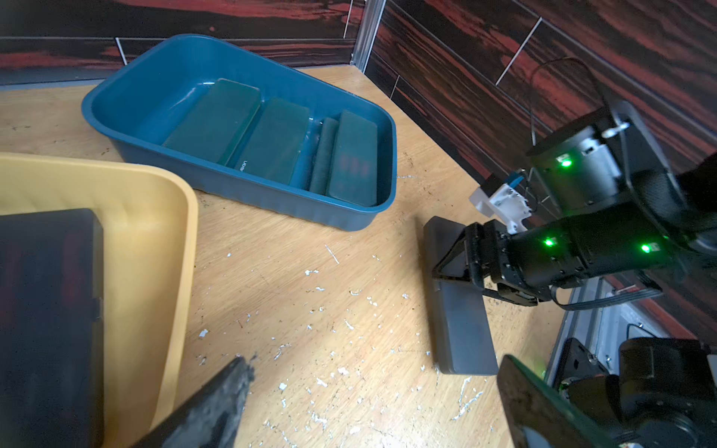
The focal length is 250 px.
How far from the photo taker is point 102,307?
21.4 centimetres

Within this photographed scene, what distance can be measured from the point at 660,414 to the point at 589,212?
20.9 centimetres

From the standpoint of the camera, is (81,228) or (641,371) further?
(641,371)

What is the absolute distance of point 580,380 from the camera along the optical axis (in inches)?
13.24

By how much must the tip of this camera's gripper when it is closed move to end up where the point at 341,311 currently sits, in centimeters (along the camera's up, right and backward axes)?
(-4.6, -3.2, -20.8)

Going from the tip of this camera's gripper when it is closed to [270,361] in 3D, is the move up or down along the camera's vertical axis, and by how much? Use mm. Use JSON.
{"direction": "down", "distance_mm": 76}

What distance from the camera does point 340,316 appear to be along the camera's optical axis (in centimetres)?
30.0

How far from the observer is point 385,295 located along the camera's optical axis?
1.107 feet

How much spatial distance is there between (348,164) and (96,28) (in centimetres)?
37.4

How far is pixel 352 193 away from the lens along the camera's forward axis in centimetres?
33.8

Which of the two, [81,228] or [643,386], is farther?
[643,386]

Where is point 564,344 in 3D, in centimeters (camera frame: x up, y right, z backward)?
(-17.7, 31.8, -40.4)

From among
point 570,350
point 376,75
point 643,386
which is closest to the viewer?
point 643,386

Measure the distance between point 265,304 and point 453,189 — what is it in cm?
41.5

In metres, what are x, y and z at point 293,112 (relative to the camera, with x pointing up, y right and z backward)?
(0.179, -0.124, -0.419)

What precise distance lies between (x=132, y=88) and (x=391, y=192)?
1.098 ft

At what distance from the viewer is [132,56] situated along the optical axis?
380 mm

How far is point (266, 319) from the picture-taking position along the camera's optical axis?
0.885 ft

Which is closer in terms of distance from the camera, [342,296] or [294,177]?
[342,296]

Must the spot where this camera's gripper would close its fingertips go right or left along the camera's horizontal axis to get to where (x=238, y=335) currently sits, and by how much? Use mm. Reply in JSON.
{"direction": "left", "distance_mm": 130}

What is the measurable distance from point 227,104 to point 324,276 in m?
0.285

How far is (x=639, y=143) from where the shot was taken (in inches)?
6.80

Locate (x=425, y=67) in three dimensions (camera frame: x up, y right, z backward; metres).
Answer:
(0.353, 0.137, -0.595)

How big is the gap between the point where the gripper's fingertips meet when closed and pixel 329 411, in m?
0.197

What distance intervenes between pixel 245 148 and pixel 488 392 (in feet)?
1.441

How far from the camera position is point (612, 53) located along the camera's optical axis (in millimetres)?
398

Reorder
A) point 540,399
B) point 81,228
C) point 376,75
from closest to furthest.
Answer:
point 540,399, point 81,228, point 376,75
